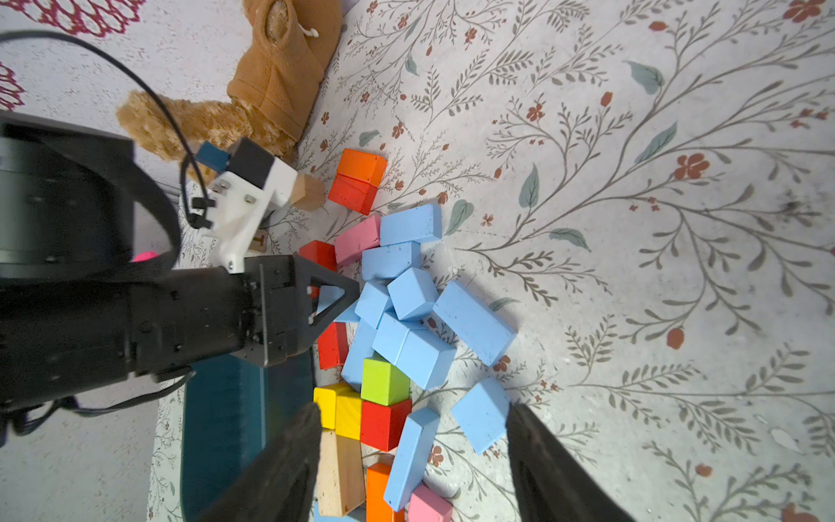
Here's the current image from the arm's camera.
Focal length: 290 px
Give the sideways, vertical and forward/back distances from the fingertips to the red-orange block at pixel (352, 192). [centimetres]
7.1cm left, 0.2cm up and 25.2cm forward

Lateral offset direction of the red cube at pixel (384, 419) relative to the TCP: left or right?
left

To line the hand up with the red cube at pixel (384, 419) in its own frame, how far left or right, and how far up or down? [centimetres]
2.5cm left and 12.1cm down

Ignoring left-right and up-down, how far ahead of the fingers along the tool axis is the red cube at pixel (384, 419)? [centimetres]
8.8cm

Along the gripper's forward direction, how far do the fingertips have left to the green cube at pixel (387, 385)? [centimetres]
10.2cm

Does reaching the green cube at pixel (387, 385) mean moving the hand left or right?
left

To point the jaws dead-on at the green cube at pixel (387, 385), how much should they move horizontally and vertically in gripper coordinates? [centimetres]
2.3cm left and 10.2cm down

